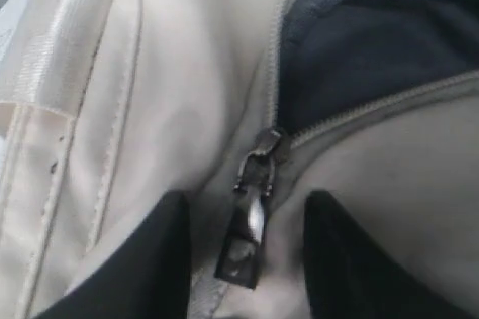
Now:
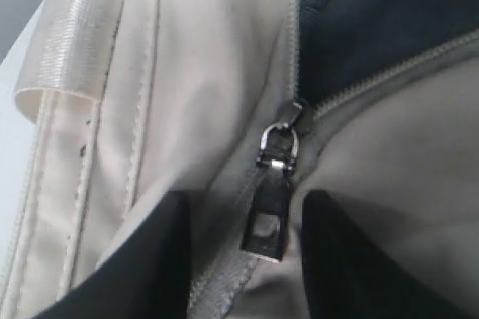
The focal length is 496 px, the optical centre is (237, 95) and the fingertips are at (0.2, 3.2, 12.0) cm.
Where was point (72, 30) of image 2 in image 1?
[51, 47]
